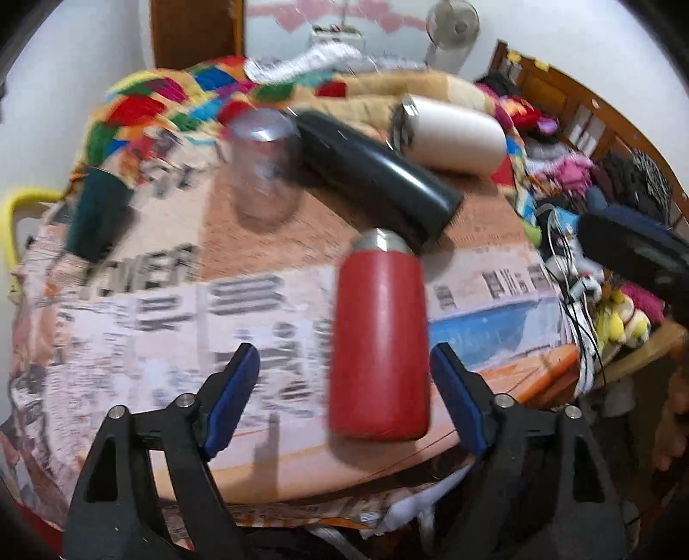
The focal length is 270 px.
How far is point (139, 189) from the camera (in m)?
0.254
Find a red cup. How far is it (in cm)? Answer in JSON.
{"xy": [381, 340], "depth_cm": 13.0}
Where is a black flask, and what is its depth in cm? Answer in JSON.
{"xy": [379, 172], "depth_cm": 20.5}
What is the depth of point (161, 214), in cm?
23.3
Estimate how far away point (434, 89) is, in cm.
52.2
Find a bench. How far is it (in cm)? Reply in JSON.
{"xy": [267, 241], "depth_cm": 22.4}
